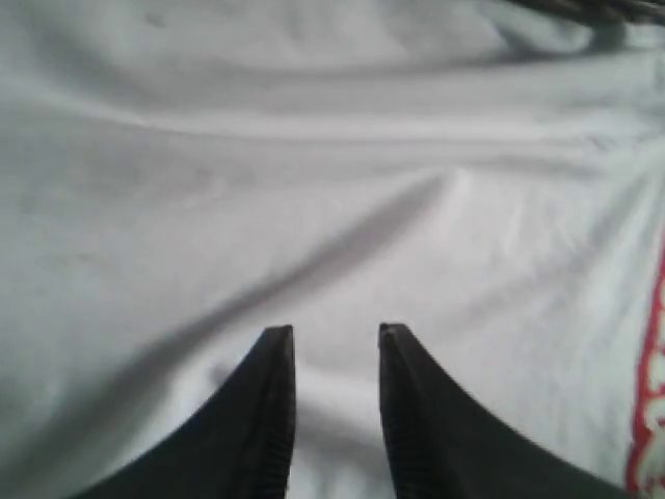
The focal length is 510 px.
Which is farther away in this picture, the point at [80, 338] or the point at [462, 283]?

point at [462, 283]

How far into the scene is the point at [399, 236], counting from the camera, in metres? Digits only.

0.181

What is the direct line distance between the point at [80, 338] and the point at [293, 277], in metres? Digits only.

0.061

Which is nearer to the camera, would you say: the point at [315, 229] or the point at [662, 143]?

point at [315, 229]

The point at [123, 157] and the point at [293, 277]: which of them is farther from the lens?

point at [293, 277]

I want to know how far the point at [315, 229] is from the point at [123, 157]. Answer in metres. Digits only.

0.061

Judging from the image, how far is the point at [399, 236] from the point at [662, 143], in metres? Digits only.

0.190

